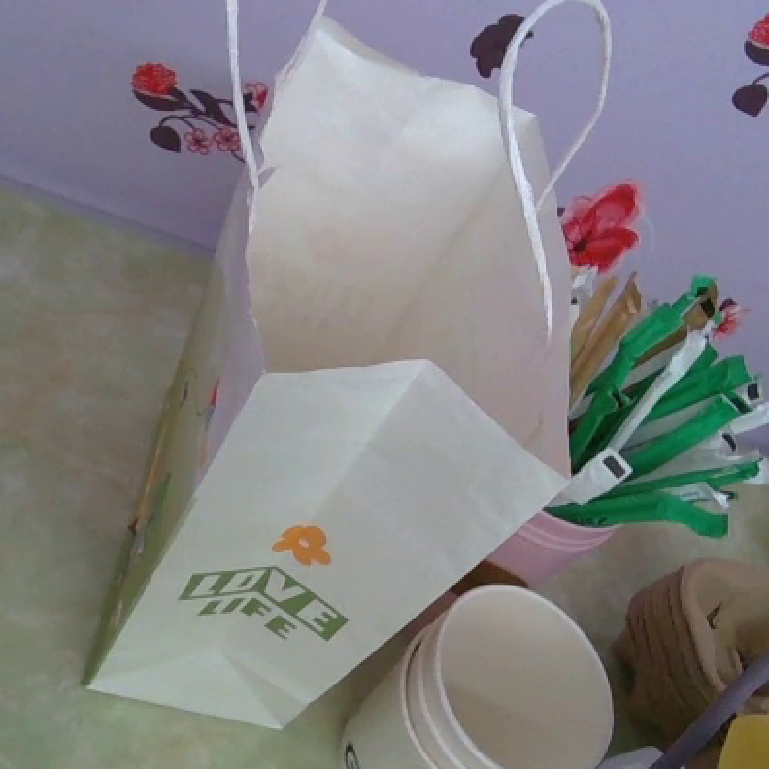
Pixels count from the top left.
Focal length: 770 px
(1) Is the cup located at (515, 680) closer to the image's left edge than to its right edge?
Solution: no
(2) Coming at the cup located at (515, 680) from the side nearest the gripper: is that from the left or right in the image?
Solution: left
